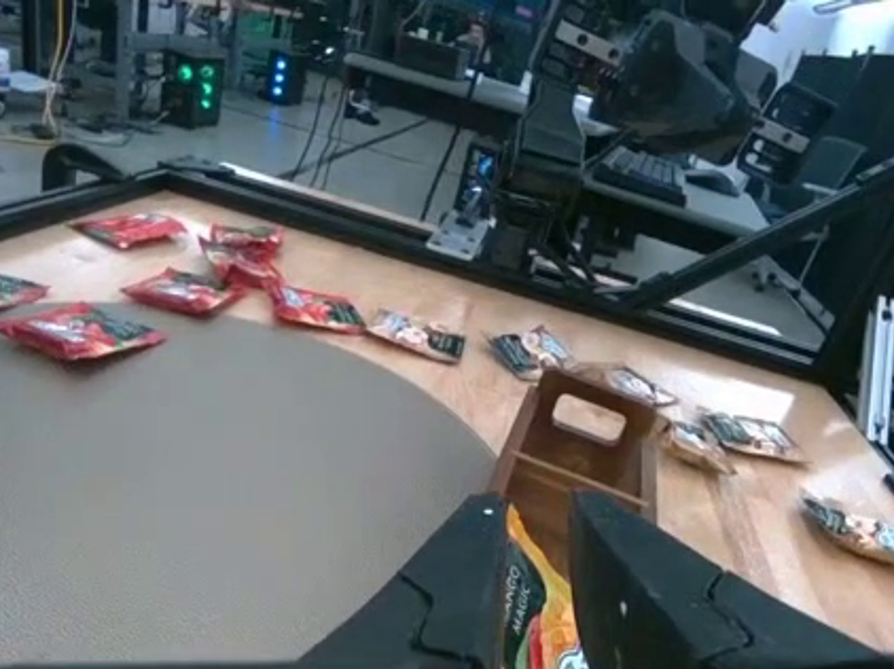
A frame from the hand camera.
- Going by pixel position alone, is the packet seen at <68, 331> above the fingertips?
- Yes.
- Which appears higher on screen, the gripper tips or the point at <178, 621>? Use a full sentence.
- In the picture, the gripper tips appear higher than the point at <178, 621>.
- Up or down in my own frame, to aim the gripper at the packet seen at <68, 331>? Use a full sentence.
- To aim directly at the packet seen at <68, 331>, the end effector must shift, in its own frame, down.
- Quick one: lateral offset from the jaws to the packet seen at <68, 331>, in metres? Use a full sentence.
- The off-center distance of the packet seen at <68, 331> from the gripper centerline is 0.247 metres to the left.
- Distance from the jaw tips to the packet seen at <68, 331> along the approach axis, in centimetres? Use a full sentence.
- The forward distance from the fingertips along the approach axis to the packet seen at <68, 331> is 29.2 centimetres.
